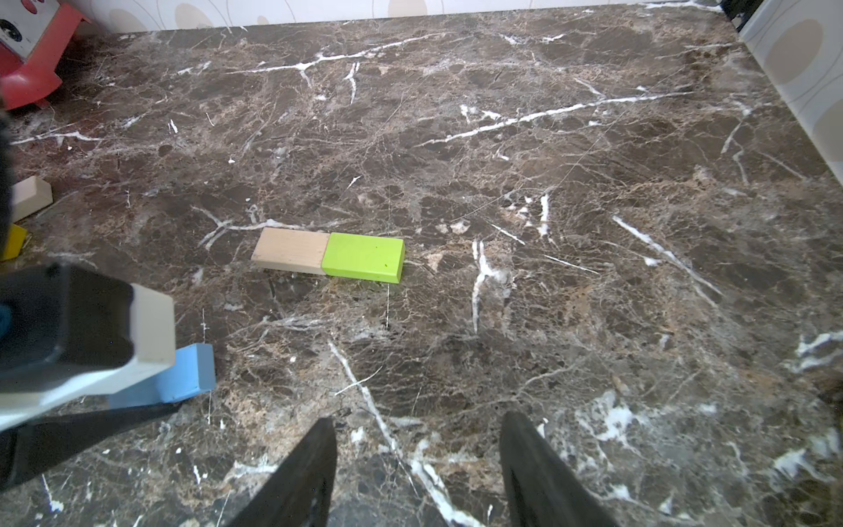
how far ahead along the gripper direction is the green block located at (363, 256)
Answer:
About 14 centimetres
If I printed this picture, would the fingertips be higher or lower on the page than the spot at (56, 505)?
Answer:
Higher
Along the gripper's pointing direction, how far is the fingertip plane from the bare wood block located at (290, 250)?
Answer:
About 15 centimetres
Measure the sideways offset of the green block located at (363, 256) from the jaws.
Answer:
Left 4 centimetres
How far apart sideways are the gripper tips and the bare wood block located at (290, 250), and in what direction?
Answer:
Left 10 centimetres
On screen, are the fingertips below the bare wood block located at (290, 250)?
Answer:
Yes
